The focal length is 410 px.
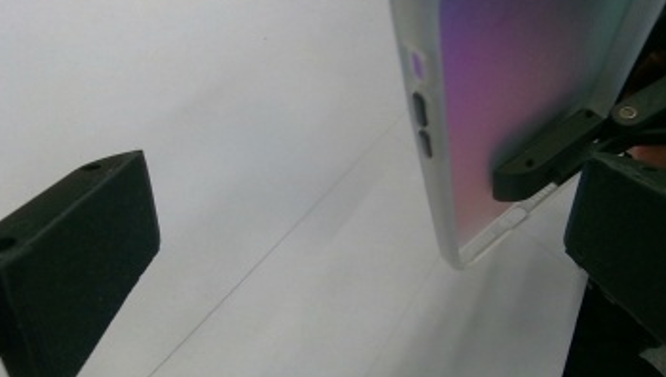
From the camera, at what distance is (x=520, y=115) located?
0.13m

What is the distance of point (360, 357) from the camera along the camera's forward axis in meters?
0.24

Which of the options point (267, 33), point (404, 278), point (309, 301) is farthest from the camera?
point (267, 33)

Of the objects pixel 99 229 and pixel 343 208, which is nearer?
pixel 99 229

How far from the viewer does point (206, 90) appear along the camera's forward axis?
0.33 m

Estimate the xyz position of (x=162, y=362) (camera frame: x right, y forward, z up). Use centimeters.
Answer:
(-8.9, 21.2, -9.1)

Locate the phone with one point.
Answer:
[522,94]

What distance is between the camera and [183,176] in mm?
279

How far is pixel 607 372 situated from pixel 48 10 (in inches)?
20.88

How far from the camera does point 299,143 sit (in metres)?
0.32

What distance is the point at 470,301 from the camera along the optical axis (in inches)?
11.20

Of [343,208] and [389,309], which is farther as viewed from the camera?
[343,208]

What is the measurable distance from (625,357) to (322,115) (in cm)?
32.4

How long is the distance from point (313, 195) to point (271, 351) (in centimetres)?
11.3

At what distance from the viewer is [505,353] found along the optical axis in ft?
0.88

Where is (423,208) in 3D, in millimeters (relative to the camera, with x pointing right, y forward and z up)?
(70, 320, -16)

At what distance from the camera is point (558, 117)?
15.1 cm

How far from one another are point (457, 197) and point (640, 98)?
72 mm
